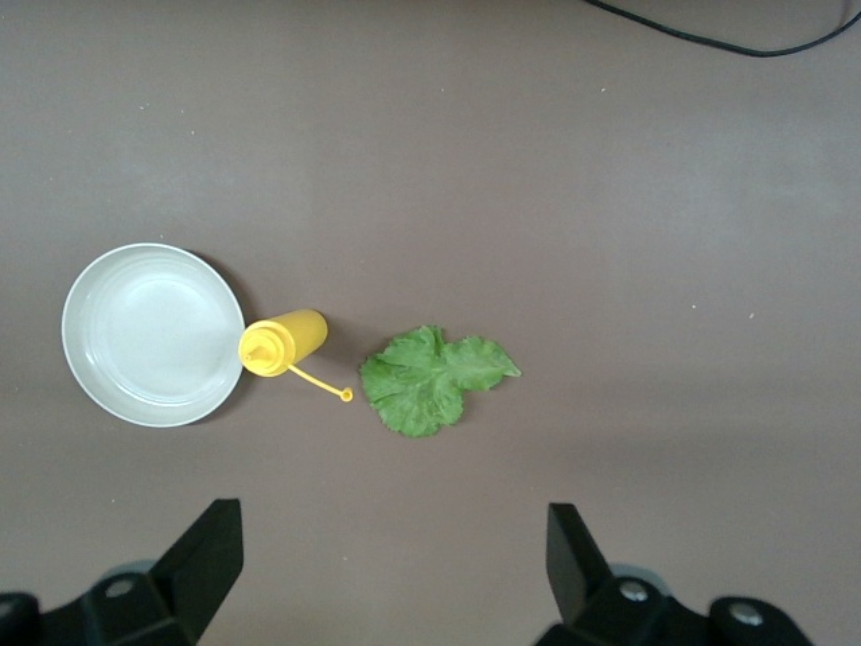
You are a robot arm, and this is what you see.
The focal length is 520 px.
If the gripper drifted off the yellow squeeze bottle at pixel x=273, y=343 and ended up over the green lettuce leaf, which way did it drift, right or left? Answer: right
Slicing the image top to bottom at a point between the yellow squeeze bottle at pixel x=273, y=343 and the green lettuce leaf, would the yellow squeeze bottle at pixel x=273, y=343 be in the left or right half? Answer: left
